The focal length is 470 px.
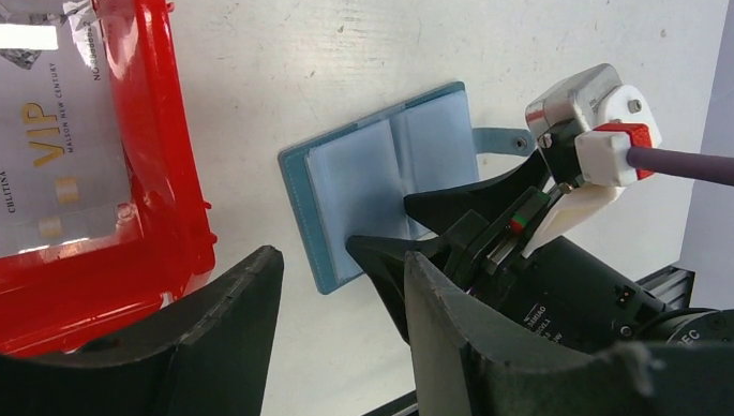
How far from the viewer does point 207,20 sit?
0.24 meters

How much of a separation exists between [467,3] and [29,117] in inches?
11.36

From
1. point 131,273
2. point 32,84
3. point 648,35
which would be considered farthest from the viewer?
point 648,35

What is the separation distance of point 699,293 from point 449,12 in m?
0.67

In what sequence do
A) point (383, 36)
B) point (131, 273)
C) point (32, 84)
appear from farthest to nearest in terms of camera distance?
point (383, 36) > point (131, 273) > point (32, 84)

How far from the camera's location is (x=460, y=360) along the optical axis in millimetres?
67

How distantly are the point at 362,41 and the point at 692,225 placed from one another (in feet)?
2.21

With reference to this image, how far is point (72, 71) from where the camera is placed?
20.0cm

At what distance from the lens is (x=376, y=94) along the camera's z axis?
1.024 ft

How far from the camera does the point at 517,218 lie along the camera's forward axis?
0.21 m

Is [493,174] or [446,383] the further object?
[493,174]

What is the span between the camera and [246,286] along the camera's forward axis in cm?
10.6

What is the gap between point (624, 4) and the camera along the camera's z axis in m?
0.47

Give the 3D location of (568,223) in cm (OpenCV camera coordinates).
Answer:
(8.4, 0.7, 19.5)

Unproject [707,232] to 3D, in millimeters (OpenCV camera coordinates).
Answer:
(517, 37, 708)

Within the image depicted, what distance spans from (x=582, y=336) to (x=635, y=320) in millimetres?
24

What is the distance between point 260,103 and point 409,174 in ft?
0.39

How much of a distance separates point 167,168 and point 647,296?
0.723 ft

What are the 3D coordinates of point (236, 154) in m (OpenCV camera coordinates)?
(-0.074, -0.030, 0.262)

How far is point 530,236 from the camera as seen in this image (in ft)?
0.68

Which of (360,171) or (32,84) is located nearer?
(32,84)

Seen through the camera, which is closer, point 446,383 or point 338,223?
point 446,383

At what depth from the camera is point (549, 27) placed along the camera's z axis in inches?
16.02
